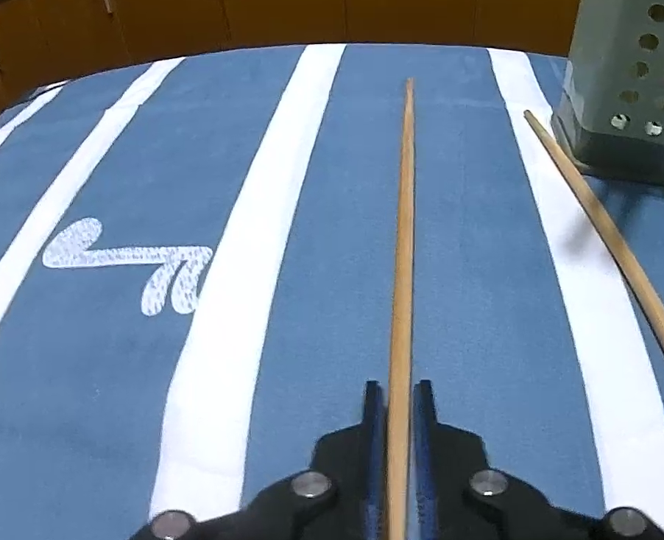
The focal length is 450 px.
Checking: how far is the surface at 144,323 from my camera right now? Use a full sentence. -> Seen from the camera, the surface at 144,323 lies at a depth of 15.8 cm.
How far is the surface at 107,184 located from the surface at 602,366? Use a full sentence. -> The surface at 107,184 and the surface at 602,366 sit about 24.4 cm from each other.
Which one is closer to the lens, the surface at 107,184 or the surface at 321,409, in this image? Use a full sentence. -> Looking at the surface at 107,184 and the surface at 321,409, what sits nearer the lens is the surface at 321,409.
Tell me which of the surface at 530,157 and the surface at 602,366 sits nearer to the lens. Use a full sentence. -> Comparing how far the surface at 530,157 and the surface at 602,366 are from the camera, the nearer is the surface at 602,366.
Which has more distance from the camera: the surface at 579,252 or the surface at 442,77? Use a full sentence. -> Of the surface at 442,77 and the surface at 579,252, the one with the larger depth is the surface at 442,77.
